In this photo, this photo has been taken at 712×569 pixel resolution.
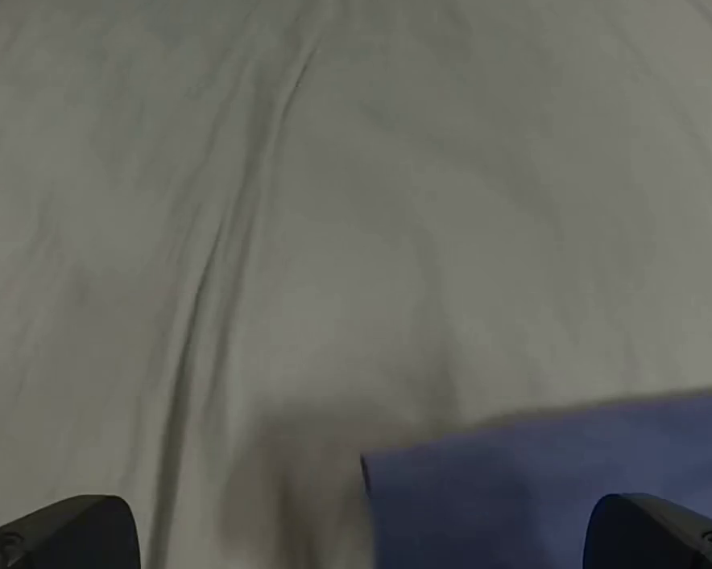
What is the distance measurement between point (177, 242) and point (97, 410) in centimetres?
7.2

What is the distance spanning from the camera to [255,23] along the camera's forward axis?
0.905ft

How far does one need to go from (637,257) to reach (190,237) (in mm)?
194

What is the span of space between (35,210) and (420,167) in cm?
18.3

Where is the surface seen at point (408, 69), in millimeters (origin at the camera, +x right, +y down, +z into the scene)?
(31, -126, 249)

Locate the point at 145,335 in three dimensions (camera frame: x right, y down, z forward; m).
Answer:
(-0.074, 0.018, 0.151)

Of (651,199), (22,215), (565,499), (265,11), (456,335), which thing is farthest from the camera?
(265,11)

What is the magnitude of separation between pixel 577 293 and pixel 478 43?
7.84 inches

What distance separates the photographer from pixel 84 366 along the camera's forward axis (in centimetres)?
14.3

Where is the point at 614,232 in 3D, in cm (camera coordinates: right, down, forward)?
(11.9, -2.5, 19.0)

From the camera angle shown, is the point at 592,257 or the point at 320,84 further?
the point at 320,84

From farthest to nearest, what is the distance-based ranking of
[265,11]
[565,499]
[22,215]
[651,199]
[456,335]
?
[265,11], [651,199], [22,215], [456,335], [565,499]

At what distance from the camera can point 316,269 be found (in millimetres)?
170

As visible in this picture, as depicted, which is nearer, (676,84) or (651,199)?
(651,199)

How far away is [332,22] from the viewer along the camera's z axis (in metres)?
0.279

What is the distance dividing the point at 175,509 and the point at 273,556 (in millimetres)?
33

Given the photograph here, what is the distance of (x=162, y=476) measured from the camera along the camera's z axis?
12.5 cm

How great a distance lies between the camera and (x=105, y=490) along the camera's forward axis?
120 millimetres

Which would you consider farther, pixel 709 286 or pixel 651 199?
pixel 651 199

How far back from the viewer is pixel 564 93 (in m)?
0.251

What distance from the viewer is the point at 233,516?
0.395 ft

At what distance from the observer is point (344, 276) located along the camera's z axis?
0.552 ft

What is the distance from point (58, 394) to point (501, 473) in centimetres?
15.0
